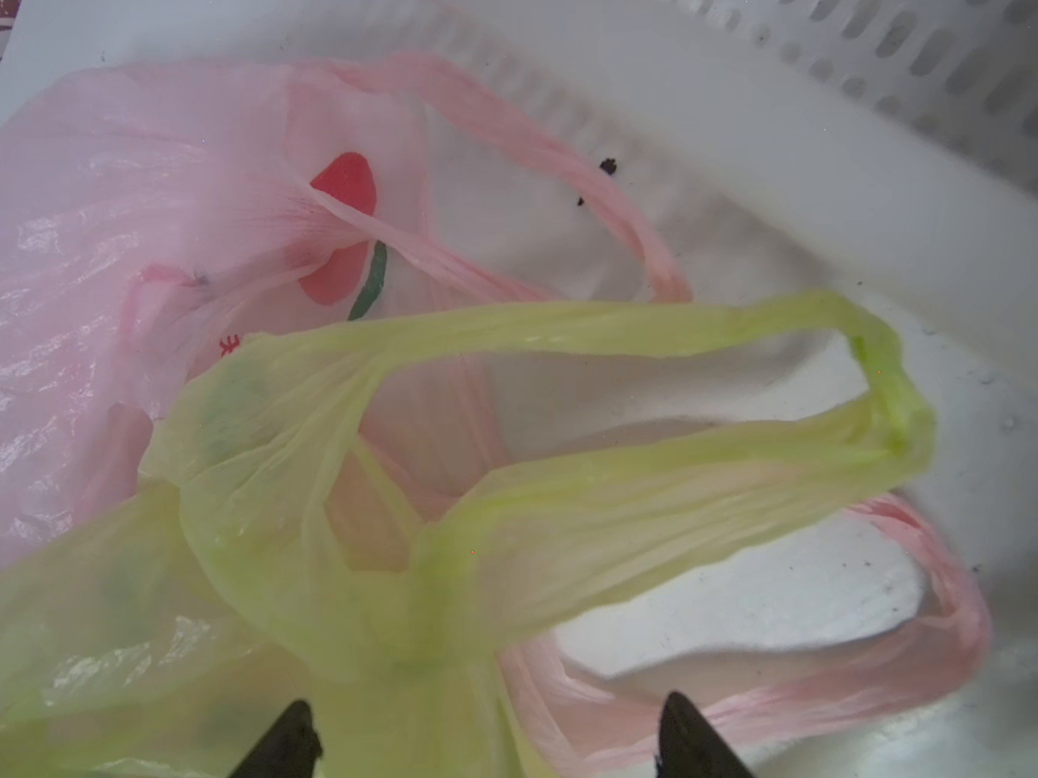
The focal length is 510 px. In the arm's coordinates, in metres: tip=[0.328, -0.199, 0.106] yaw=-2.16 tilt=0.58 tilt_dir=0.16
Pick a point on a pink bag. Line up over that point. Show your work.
Pink bag: pixel (191, 205)
Going straight down, the gripper lands at: (585, 571)
Offset right in the picture: about -0.162 m
Offset up in the picture: about 0.135 m
Picture right, in the arm's axes = (cos(yaw), sin(yaw)) = (cos(-2.16), sin(-2.16)) = (-0.556, -0.831)
Picture up, in the arm's axes = (-sin(yaw), cos(yaw)) = (0.831, -0.556)
Move = offset right * picture right + offset up * picture up = -0.162 * (-0.556, -0.831) + 0.135 * (0.831, -0.556) = (0.202, 0.060) m
Target = tip + move = (0.328, -0.199) + (0.202, 0.060) = (0.530, -0.139) m
Distance to move = sqrt(0.202^2 + 0.060^2) = 0.211 m
Lined up before moving (within 0.02 m)? 0.211 >= 0.02, so no
